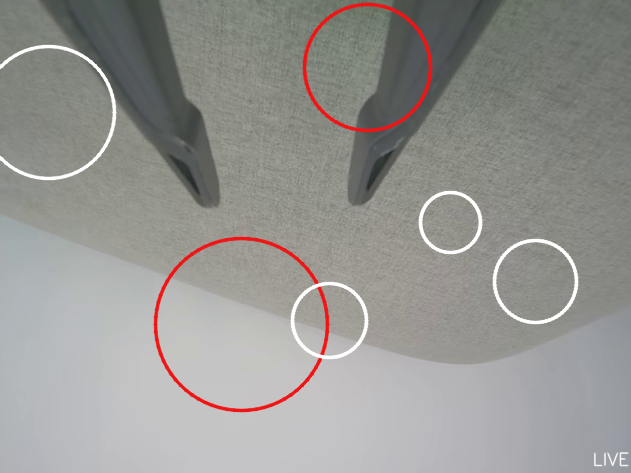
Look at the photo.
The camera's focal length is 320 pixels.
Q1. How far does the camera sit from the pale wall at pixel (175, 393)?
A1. Approx. 46.8 centimetres

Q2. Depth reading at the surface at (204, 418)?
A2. Approx. 45.7 centimetres

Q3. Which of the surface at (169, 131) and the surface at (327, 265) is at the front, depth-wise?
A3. The surface at (169, 131)

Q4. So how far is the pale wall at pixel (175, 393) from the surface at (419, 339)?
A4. Approx. 36.4 centimetres

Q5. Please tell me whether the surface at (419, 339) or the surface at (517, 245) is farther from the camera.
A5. The surface at (419, 339)

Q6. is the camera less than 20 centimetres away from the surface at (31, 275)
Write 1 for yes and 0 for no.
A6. 0

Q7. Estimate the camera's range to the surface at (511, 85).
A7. Approx. 15.1 centimetres

